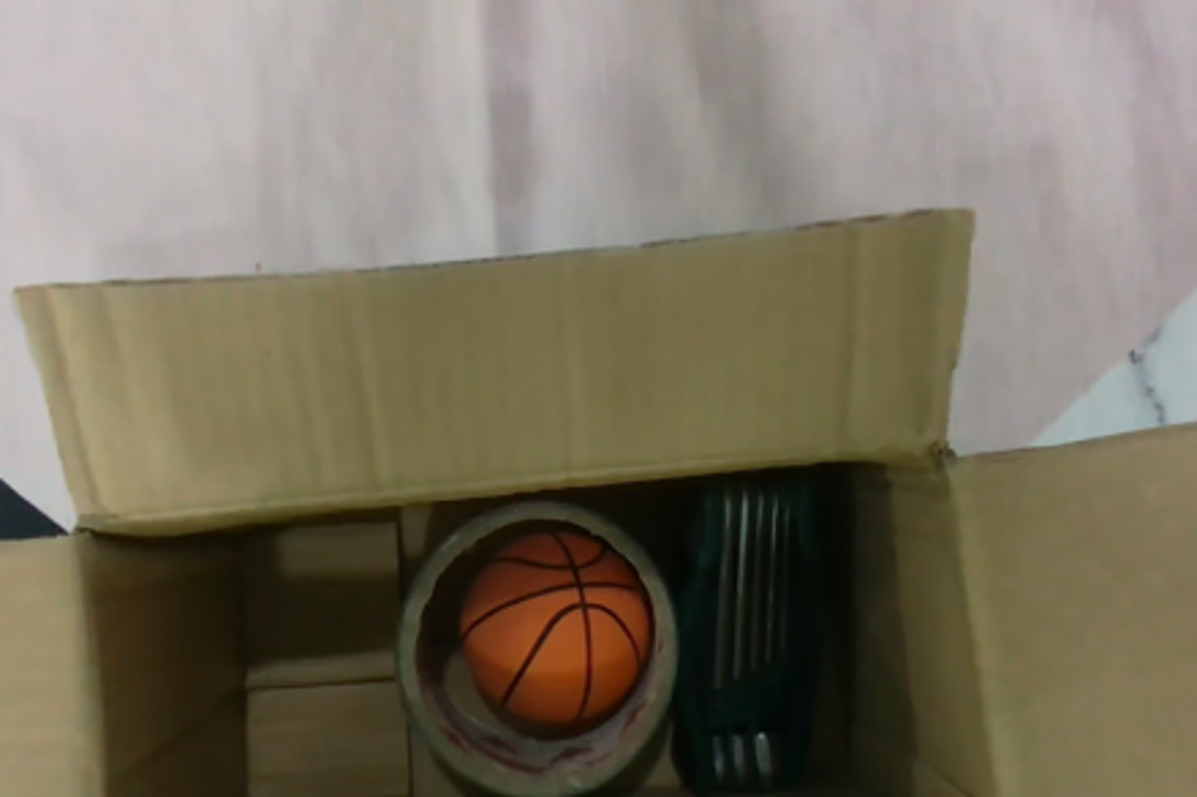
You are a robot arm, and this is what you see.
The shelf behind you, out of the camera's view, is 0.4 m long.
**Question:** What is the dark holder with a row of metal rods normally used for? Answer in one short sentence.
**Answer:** It looks like a folding tool set, normally used for turning screws or bolts.

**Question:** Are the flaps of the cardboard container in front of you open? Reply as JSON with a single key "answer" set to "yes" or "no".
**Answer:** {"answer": "yes"}

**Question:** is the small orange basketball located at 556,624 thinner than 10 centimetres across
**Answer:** yes

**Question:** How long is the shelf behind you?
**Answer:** 0.4 m

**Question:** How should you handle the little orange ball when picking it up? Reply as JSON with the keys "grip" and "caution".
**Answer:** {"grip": "close gently around its sides from above", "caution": "it is round and may roll, so keep a steady hold without squeezing too hard"}

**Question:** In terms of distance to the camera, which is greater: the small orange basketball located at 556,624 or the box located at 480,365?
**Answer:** I'd go with the small orange basketball.

